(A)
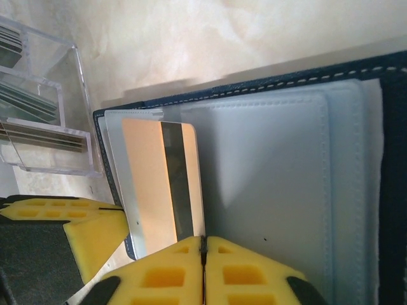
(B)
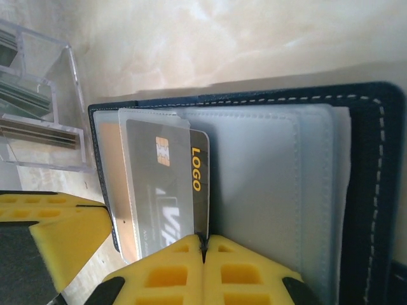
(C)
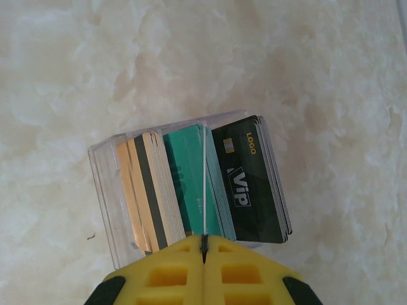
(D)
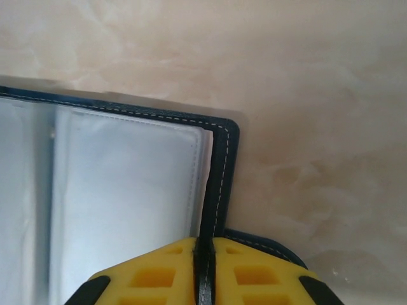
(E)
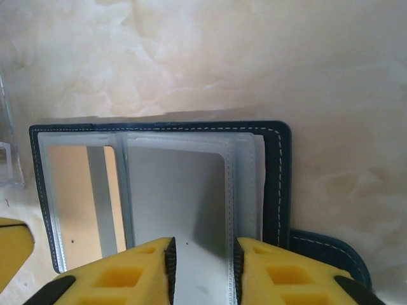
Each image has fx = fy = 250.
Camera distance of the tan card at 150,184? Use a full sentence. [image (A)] Relative to the camera, the tan card at 150,184 sits at a depth of 114 mm.
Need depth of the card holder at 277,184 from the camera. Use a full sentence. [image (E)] The camera's distance to the card holder at 277,184 comes out to 93 mm.
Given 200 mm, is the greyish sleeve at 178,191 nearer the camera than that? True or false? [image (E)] True
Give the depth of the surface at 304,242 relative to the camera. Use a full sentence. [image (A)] Looking through the camera, the surface at 304,242 is about 69 mm away.
